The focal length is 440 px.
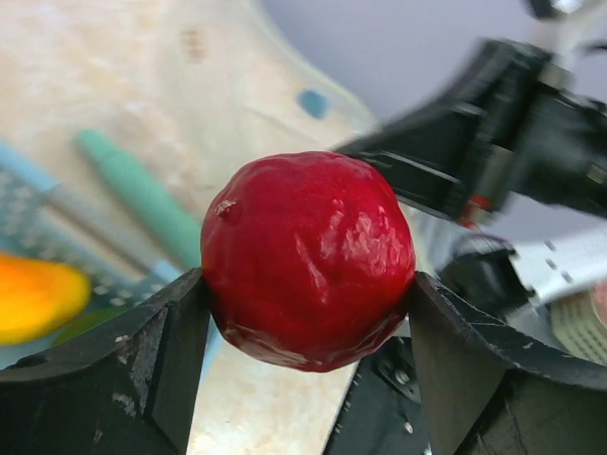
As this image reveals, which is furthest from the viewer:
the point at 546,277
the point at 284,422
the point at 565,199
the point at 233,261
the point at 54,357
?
the point at 546,277

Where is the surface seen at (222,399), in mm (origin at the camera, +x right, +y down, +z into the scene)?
(-67, 143, 363)

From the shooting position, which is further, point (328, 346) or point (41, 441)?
point (328, 346)

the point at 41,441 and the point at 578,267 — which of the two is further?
the point at 578,267

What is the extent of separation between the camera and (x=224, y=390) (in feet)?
1.206

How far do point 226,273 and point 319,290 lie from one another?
0.086 ft

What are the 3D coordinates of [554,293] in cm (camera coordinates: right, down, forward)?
(25.2, 6.6, 43.3)

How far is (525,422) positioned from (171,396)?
77 mm

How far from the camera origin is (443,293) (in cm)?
11.9

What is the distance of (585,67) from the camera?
572 mm

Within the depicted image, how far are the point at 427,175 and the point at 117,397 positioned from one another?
21.8 cm

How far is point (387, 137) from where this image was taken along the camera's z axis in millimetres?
252

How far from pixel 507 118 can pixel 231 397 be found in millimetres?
298

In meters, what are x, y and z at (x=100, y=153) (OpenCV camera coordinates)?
(-0.177, -0.064, 0.379)

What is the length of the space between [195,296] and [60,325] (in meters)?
0.213

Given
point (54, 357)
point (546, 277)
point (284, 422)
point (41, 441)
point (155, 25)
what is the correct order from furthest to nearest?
point (155, 25) > point (546, 277) > point (284, 422) > point (54, 357) > point (41, 441)

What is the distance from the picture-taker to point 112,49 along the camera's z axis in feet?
1.524

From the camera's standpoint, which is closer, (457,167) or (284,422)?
(457,167)

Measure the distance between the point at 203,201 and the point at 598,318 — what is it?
67.0 centimetres

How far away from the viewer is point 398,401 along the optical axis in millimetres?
473

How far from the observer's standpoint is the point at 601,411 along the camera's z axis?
1.87 inches

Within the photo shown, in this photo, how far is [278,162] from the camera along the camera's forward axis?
12.6 centimetres

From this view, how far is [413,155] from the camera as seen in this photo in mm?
255
